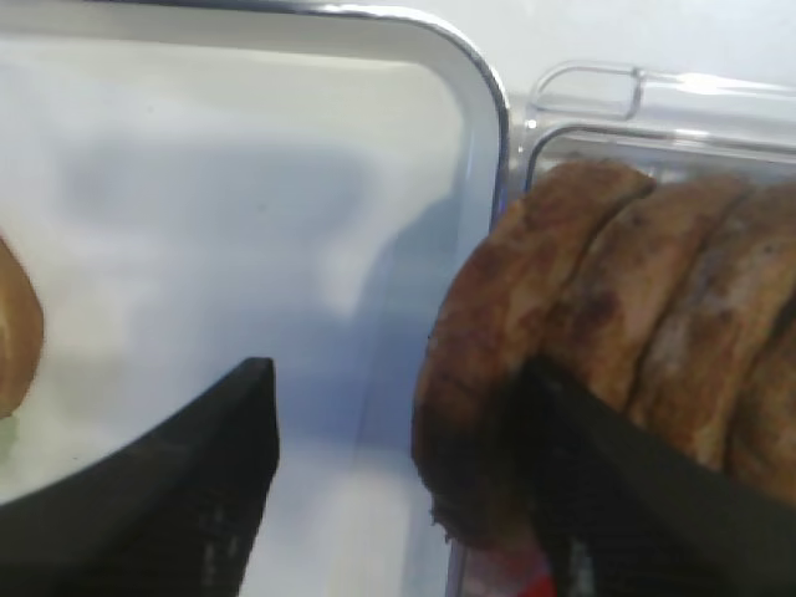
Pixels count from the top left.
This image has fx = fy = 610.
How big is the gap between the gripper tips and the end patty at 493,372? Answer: About 2.3 centimeters.
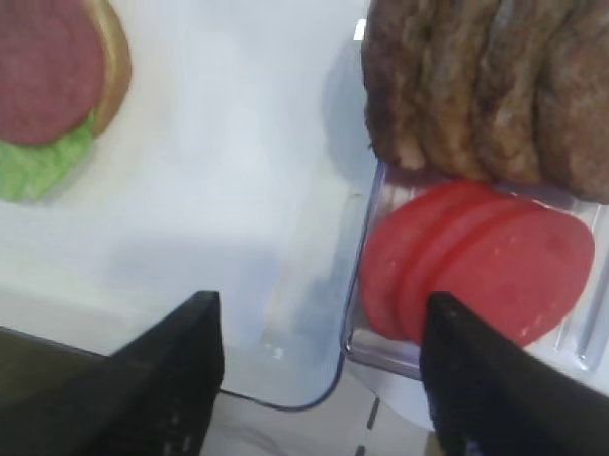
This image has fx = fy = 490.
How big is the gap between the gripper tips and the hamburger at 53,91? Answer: About 21.2 centimeters.
